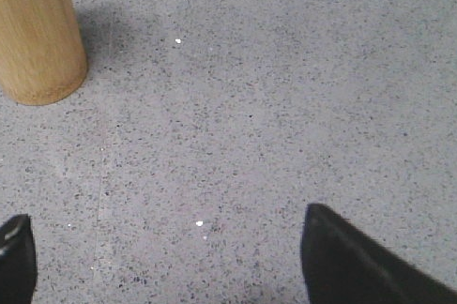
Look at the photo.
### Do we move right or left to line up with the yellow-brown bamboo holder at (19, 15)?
left

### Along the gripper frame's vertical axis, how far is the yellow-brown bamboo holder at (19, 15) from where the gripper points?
2.6 centimeters up

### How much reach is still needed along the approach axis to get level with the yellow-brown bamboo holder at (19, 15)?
21.5 centimeters

